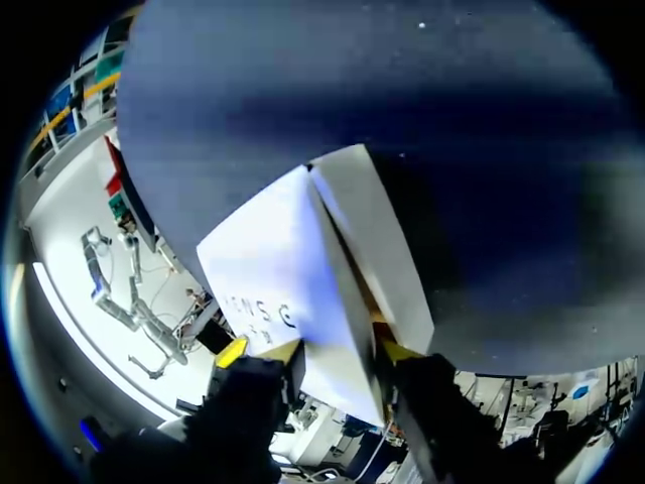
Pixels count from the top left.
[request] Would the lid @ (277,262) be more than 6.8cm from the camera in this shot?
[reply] Yes.
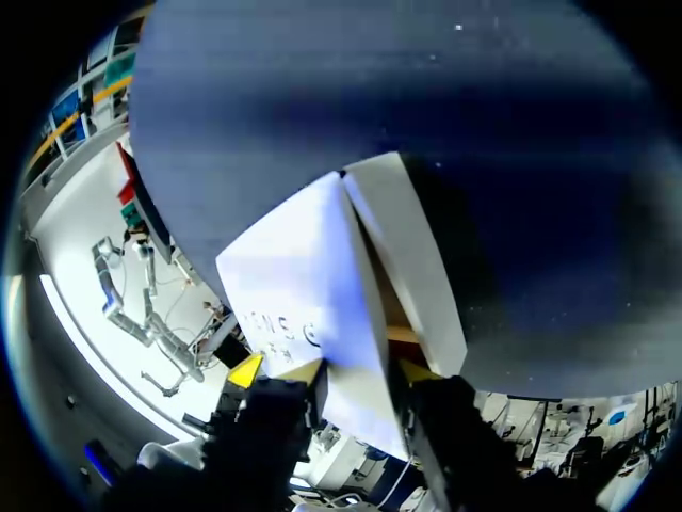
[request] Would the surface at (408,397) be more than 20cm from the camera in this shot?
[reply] No.
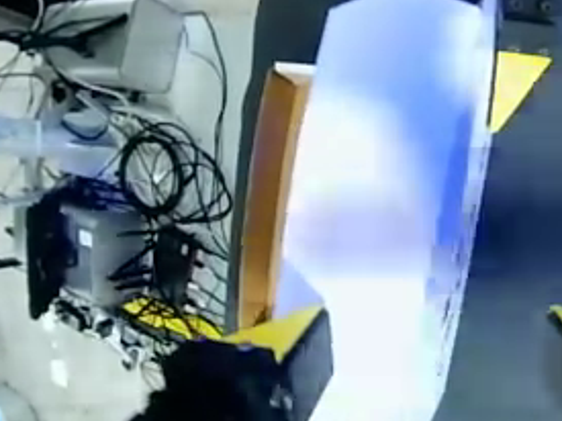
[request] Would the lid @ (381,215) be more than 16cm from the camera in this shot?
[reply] No.
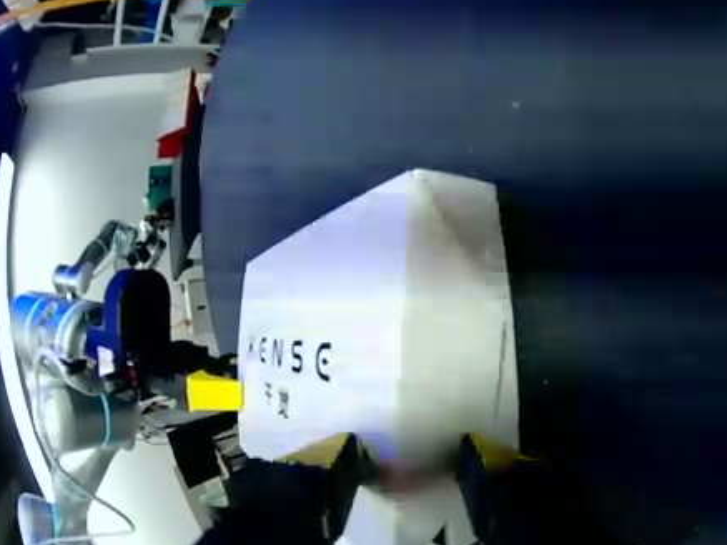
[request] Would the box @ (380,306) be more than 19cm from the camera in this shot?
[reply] No.
